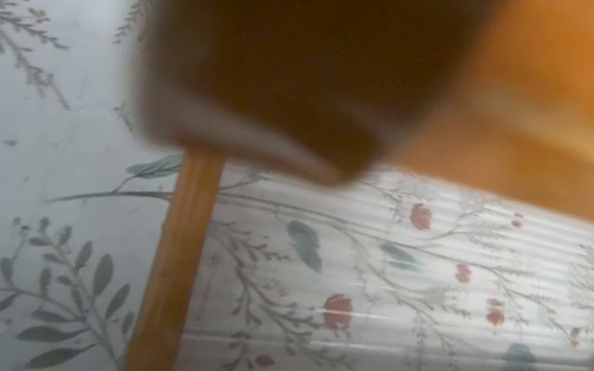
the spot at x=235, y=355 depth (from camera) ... 166 millimetres.
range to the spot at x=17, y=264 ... 160 millimetres.
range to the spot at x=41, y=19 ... 177 millimetres.
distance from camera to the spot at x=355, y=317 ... 179 millimetres.
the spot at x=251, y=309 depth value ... 171 millimetres.
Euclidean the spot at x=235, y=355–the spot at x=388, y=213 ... 77 millimetres.
